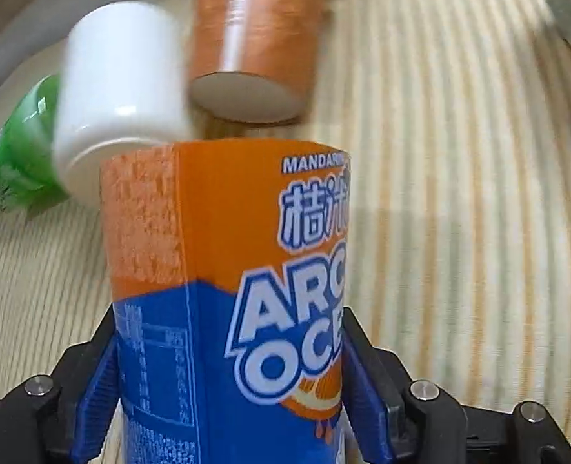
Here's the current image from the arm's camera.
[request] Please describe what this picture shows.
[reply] The picture shows a close-up of a printed drink container at a robotic gripper, with white, brown and green objects behind it on a striped surface.
[request] What's the extra depth of the spot at pixel 0,236 beyond the spot at pixel 188,369? I need it in inches. Digits only.
[reply] 8.2
[request] I want to know how far the spot at pixel 502,299 is from the camera. I need it in inches. Digits only.
[reply] 5.3
[request] So which is further, the spot at pixel 370,243 or the striped mat at pixel 482,274?
[reply] spot at pixel 370,243
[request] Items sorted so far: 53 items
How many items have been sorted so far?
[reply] So far, 53 items have been sorted.
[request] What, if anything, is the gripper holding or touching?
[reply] The gripper appears to have its fingers around an orange and blue drink container.
[request] Tell me how much more distant the spot at pixel 530,249 is than the spot at pixel 297,447. I need it in inches. Digits only.
[reply] 2.2
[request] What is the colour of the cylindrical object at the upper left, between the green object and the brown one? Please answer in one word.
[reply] White
